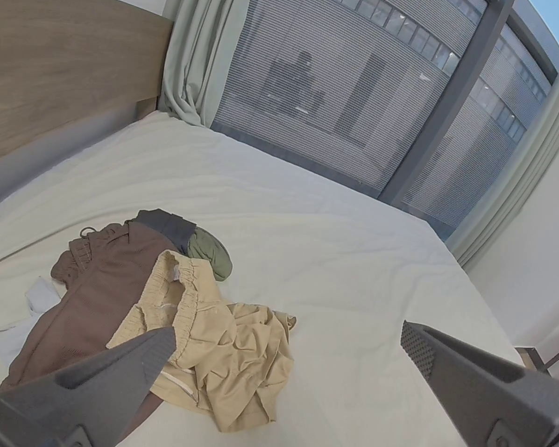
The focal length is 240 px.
Tell me the distance from the viewpoint to pixel (334, 226). Measure in inches. Answer in JSON. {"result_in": 37.6}
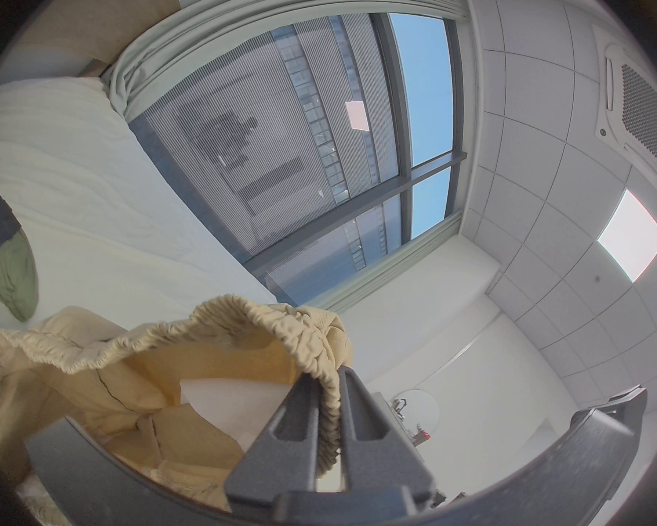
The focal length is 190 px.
Tell me the distance from the viewpoint to pixel (356, 172). Measure in inches. Answer in JSON. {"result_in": 57.6}
